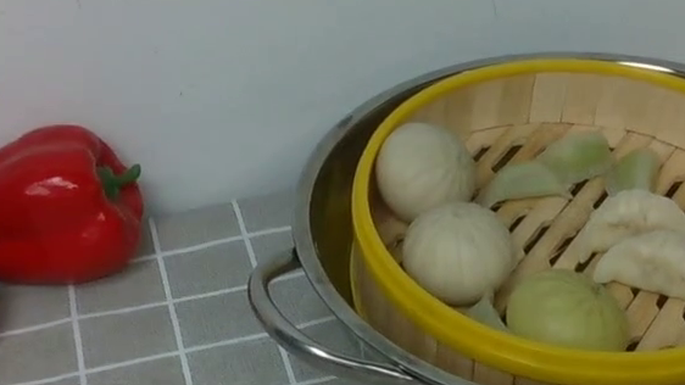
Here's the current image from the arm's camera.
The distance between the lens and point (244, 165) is 62.6cm.
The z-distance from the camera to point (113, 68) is 57.1cm.
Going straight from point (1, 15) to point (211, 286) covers 16.2cm.
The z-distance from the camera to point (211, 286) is 56.7cm.
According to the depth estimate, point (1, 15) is 53.9cm from the camera.
